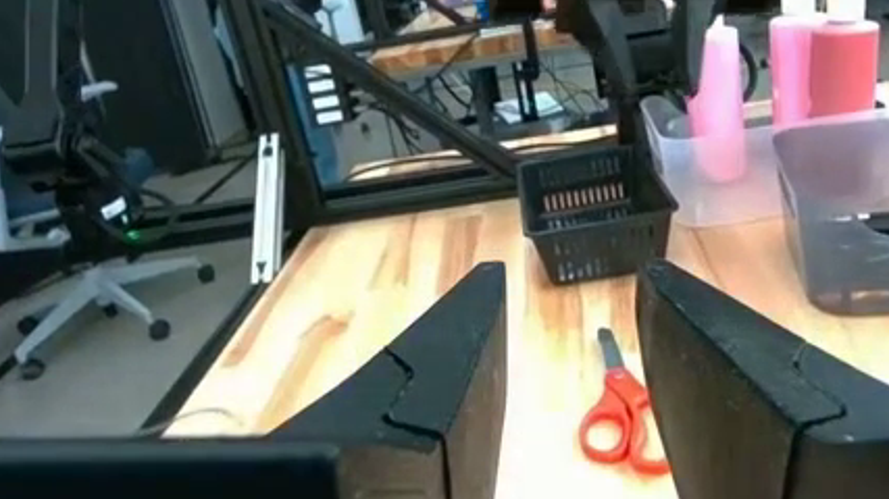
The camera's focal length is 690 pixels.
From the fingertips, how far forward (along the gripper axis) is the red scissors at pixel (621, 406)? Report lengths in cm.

Close to 21.9 cm.

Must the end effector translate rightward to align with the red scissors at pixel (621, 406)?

yes

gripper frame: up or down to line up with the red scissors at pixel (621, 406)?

You'd move down.

